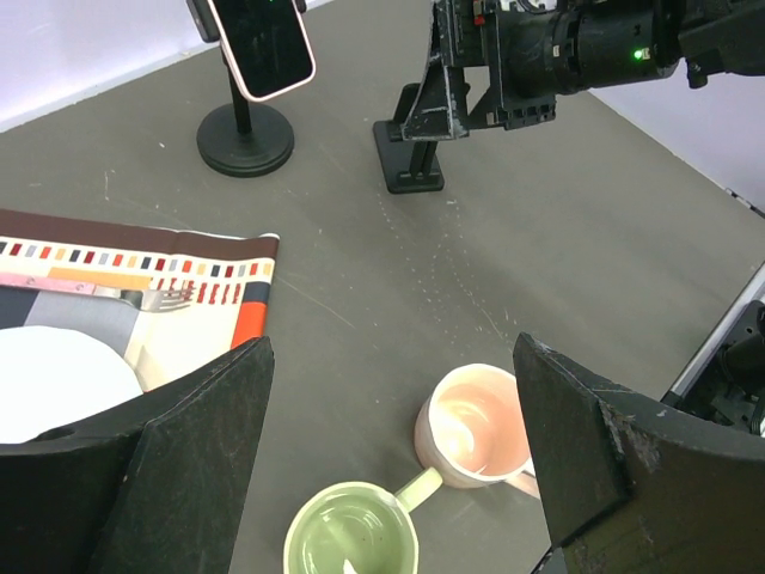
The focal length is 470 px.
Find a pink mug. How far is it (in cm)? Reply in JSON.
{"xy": [471, 439], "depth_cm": 42.5}
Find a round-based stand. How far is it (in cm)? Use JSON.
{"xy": [240, 152], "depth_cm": 53.4}
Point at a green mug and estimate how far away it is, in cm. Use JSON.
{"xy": [354, 529], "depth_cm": 37.2}
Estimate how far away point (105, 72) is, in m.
0.587
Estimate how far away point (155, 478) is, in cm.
7.8
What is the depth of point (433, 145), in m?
0.514
